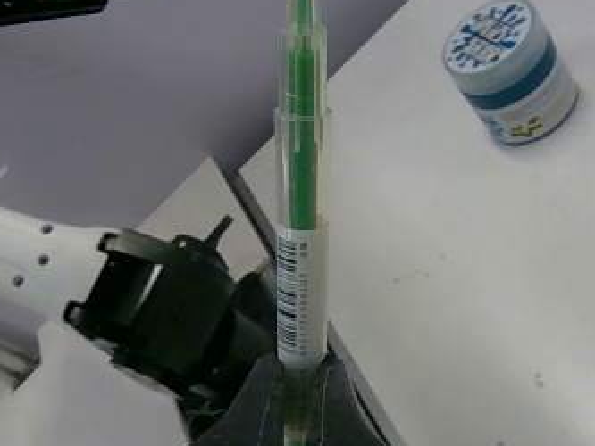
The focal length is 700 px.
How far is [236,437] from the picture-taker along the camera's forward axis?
97 millimetres

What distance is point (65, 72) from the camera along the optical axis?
63.9 cm

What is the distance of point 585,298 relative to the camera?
0.37m

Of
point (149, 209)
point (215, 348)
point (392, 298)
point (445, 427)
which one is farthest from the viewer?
point (149, 209)

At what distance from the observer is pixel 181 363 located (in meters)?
0.40

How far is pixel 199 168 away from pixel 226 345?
32.1 centimetres

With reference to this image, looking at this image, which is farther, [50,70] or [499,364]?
[50,70]

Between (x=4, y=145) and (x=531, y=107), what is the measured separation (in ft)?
1.52

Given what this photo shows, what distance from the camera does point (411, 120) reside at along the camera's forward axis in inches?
22.00

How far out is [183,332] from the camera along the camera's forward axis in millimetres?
399

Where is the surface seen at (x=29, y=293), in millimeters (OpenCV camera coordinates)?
(-156, 42, 413)

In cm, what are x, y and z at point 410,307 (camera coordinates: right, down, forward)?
(7.4, 5.6, 45.3)

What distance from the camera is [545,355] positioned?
0.37 meters

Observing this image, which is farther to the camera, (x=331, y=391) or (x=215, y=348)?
(x=215, y=348)

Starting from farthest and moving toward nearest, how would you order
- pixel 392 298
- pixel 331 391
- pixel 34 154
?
1. pixel 34 154
2. pixel 392 298
3. pixel 331 391

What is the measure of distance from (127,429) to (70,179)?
25.3 centimetres

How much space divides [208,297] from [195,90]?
326 millimetres

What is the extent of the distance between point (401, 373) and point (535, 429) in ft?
0.32

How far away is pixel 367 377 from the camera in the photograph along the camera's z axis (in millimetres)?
443

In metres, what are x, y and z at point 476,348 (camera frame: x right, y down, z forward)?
(0.105, 0.074, 0.403)

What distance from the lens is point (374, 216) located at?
0.53 metres

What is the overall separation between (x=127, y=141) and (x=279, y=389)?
600 millimetres

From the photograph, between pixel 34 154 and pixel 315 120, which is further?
pixel 34 154
